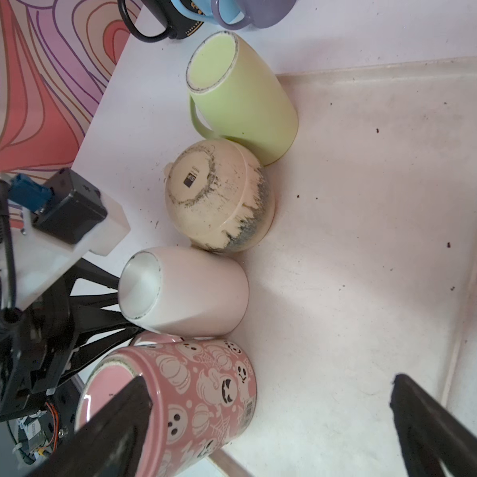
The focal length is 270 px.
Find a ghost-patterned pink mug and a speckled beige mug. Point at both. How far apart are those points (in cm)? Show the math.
Ghost-patterned pink mug: at (197, 375), depth ≈ 19.7 cm
Speckled beige mug: at (218, 194), depth ≈ 22.0 cm
Offset in the image plane ≈ 12.8 cm
Depth offset = 22.0 − 19.7 = 2.3 cm
Straight-line distance = √(offset in the image plane² + depth offset²) = √(12.8² + 2.3²) = 13.0 cm
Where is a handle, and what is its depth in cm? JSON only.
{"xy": [168, 33], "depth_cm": 44.6}
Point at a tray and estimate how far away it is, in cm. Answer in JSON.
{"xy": [361, 265], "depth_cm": 23.2}
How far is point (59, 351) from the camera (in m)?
0.194
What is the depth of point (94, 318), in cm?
21.6
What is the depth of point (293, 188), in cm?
28.3
